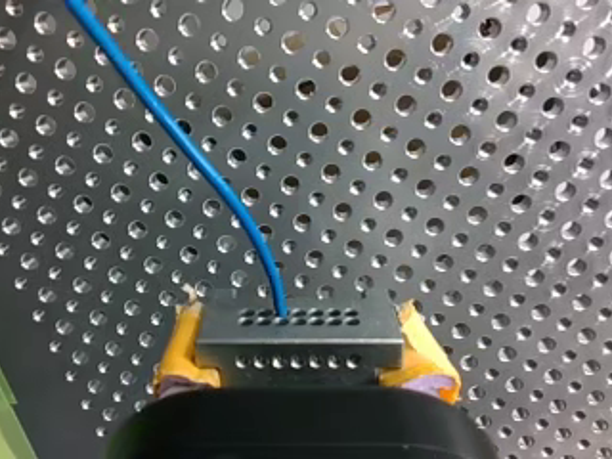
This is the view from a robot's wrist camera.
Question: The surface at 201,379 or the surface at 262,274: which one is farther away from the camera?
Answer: The surface at 262,274

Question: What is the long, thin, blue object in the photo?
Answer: It looks like a blue cable or wire.

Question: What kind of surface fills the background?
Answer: A perforated metal sheet

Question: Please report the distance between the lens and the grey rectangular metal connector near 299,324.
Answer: 11.8 cm

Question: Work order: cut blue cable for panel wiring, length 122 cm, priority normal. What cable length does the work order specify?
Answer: 122 cm

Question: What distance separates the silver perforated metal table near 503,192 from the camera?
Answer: 27.3 cm

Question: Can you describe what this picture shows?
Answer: A blue cable runs down to a grey metal piece with rows of holes, flanked by yellow-orange pads, in front of a perforated metal surface.

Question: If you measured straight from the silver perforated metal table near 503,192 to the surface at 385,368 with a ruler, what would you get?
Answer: 18.3 cm

